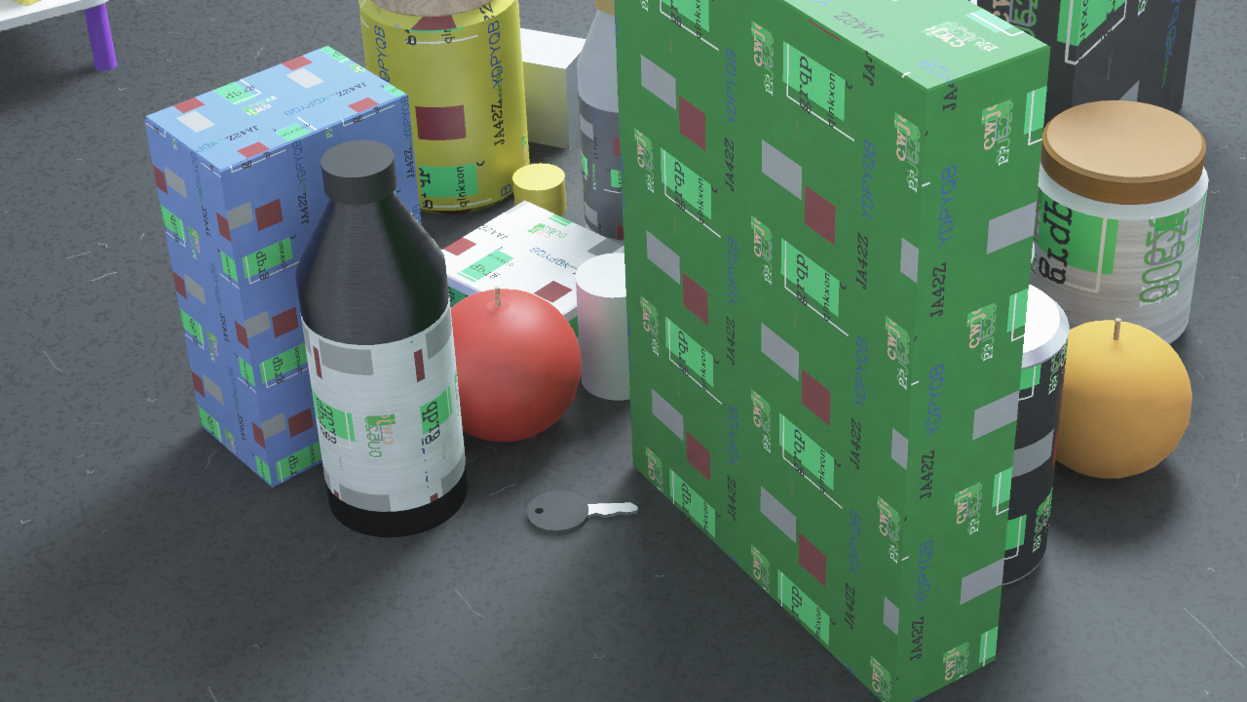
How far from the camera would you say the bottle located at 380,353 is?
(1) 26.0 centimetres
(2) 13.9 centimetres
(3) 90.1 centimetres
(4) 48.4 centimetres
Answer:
(3)
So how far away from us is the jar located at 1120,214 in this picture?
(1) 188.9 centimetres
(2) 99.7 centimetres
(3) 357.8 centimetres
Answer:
(2)
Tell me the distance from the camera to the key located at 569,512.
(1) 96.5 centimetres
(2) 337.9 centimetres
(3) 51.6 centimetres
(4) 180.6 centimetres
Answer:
(1)
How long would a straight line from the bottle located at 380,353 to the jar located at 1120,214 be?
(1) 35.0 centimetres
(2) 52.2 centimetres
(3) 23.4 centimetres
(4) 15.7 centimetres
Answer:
(1)
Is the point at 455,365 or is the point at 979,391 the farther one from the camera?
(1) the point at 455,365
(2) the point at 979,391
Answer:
(1)
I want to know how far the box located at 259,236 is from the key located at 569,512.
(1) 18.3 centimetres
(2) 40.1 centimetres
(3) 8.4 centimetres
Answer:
(1)
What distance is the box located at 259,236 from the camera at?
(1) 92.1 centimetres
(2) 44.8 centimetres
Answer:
(1)
